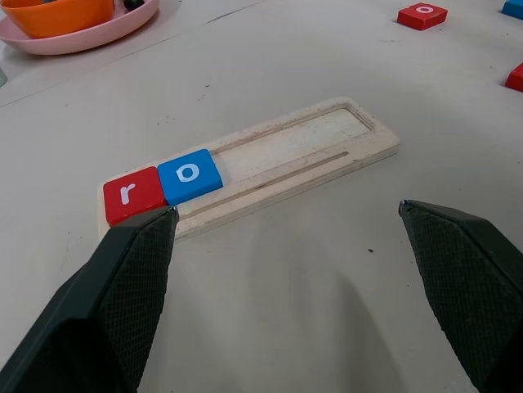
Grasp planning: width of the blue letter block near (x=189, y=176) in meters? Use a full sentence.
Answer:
The real width of the blue letter block near (x=189, y=176) is roughly 0.031 m.
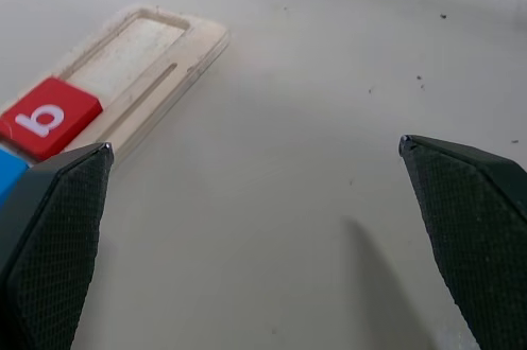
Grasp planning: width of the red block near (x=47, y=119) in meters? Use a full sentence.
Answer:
The real width of the red block near (x=47, y=119) is roughly 0.031 m.
